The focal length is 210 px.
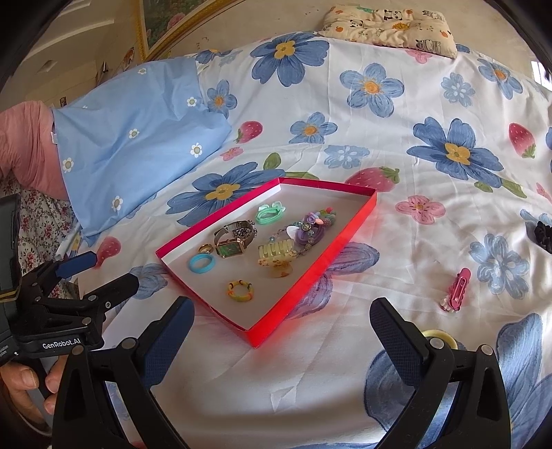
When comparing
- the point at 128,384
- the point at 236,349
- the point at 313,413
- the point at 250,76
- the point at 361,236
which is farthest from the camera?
the point at 250,76

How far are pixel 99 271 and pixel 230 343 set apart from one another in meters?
0.354

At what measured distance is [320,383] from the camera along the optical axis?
11.9 centimetres

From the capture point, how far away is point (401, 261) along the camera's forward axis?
0.683 feet

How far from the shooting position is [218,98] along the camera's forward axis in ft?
2.280

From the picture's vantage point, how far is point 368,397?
0.334 feet

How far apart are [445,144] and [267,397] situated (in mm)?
637

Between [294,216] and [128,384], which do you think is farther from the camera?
[294,216]

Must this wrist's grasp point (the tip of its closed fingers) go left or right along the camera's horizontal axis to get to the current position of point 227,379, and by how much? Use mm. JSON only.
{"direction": "left", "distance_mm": 41}

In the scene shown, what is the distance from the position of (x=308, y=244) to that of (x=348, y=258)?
5.4cm

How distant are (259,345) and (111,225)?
1.819 feet

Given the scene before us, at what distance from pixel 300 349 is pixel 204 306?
0.329ft

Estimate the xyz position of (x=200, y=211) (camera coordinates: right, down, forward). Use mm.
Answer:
(-169, -53, 428)

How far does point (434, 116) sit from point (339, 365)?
629 mm

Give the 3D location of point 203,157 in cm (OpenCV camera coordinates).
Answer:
(-26.5, -27.3, 66.6)

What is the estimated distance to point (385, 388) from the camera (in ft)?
0.339

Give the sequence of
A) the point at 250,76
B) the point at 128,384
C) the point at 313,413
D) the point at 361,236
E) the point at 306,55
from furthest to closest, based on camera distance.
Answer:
the point at 250,76
the point at 306,55
the point at 361,236
the point at 313,413
the point at 128,384

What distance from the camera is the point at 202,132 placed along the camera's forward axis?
64.7 centimetres

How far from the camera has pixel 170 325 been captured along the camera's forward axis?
7.8 cm

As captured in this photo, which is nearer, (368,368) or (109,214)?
(368,368)

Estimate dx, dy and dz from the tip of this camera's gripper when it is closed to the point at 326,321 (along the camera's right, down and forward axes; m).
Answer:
(0.038, 0.035, 0.039)

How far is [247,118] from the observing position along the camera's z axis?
26.90 inches

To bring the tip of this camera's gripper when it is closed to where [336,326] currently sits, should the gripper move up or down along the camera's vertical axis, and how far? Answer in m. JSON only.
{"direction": "down", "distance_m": 0.038}

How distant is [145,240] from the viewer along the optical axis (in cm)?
36.2

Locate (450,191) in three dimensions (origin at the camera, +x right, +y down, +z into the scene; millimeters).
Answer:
(304, -80, 284)

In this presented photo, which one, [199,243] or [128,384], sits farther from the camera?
[199,243]

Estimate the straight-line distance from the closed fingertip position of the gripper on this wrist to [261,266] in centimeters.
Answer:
12.5
